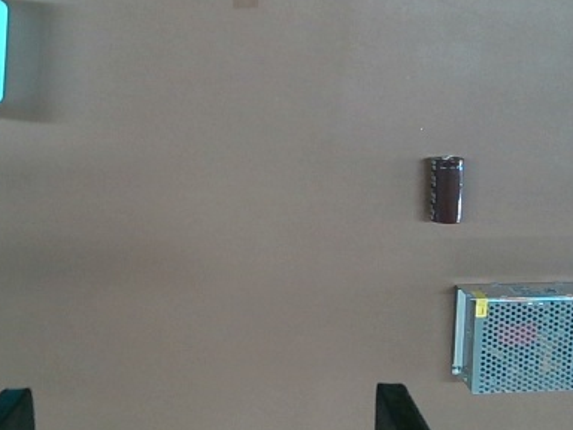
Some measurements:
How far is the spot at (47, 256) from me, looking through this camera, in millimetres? ~563 millimetres
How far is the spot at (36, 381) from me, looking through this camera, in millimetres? ~592 millimetres
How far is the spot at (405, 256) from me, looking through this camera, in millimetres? ~591 millimetres
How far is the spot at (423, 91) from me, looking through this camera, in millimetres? ~555 millimetres
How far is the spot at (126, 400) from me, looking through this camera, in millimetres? ~604 millimetres
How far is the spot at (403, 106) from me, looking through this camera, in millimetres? ~557 millimetres
